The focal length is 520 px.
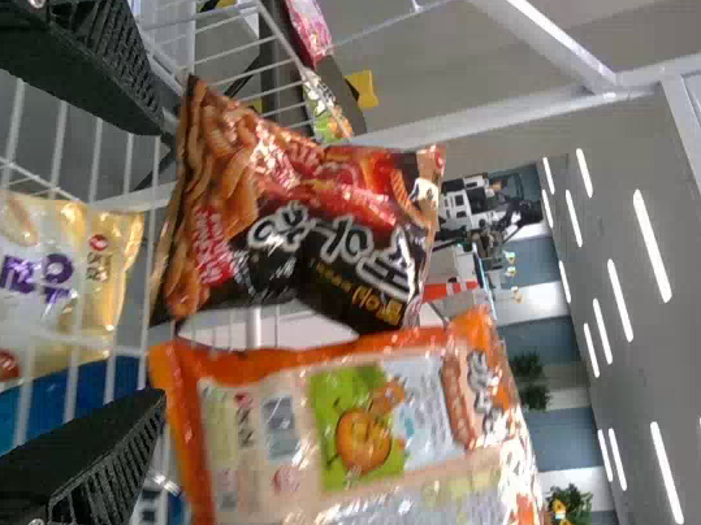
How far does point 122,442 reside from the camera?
0.437ft

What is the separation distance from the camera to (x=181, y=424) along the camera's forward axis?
29.1 cm

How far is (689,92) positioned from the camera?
362 mm

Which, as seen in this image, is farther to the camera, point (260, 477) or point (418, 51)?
point (418, 51)

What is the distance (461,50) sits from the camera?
172.3 centimetres

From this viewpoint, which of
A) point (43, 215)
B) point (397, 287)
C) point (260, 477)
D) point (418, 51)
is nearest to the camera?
point (260, 477)

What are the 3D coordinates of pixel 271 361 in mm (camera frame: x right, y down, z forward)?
(-47, 59, 306)

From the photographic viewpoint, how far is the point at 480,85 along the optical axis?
5.702 feet

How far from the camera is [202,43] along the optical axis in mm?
2128

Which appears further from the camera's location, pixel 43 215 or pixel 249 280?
pixel 43 215

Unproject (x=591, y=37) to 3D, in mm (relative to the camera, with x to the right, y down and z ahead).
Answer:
(766, -721, 1589)

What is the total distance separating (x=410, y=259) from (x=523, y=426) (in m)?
0.136

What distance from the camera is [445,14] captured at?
67.81 inches

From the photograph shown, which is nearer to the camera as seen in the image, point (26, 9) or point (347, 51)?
point (26, 9)

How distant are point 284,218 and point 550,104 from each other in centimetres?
23.0

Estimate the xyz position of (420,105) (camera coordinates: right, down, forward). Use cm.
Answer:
(25.7, -57.5, 186.2)

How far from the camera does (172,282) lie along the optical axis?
308 mm

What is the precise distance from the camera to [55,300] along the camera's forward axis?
16.87 inches

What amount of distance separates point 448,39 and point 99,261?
158.5cm

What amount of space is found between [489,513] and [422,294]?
145 millimetres

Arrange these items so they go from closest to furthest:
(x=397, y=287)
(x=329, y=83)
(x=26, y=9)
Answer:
1. (x=26, y=9)
2. (x=397, y=287)
3. (x=329, y=83)

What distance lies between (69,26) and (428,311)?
6.758m

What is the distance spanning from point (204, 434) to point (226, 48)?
2.081 m
